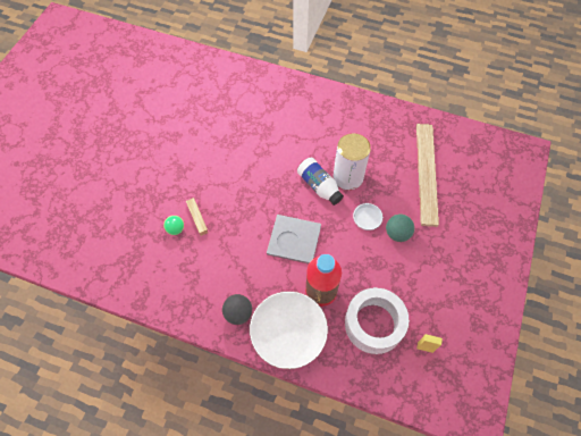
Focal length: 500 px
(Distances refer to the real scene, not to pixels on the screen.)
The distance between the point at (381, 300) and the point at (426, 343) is 109 mm.
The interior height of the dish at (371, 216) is 10 mm.
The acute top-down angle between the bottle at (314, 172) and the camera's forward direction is 38 deg.
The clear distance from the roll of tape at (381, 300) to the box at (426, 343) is 31 mm.
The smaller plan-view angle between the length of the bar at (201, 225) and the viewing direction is 25 deg.
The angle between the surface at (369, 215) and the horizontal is 1 deg.
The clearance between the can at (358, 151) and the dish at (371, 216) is 44 mm.
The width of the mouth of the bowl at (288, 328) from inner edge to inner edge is 136 mm.
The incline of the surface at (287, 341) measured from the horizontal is 0 deg.
